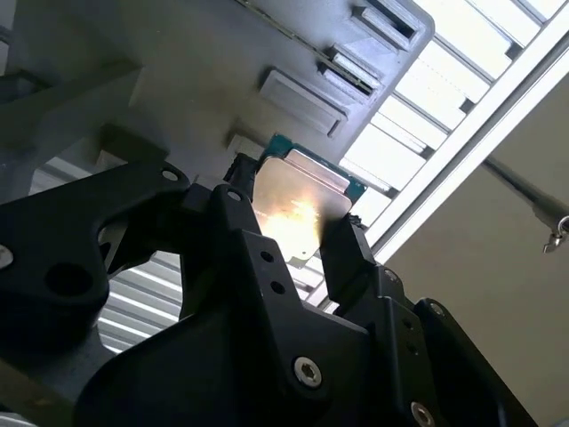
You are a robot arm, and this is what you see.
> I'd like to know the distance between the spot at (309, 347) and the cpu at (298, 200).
3.2 in
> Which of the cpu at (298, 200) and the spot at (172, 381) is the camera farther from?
the cpu at (298, 200)
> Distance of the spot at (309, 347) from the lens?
2.7 in
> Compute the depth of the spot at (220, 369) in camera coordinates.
2.5 in
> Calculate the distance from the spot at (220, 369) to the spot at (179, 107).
8.0 in
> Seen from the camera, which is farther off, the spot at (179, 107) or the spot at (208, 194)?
the spot at (179, 107)
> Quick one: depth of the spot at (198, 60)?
8.6 in
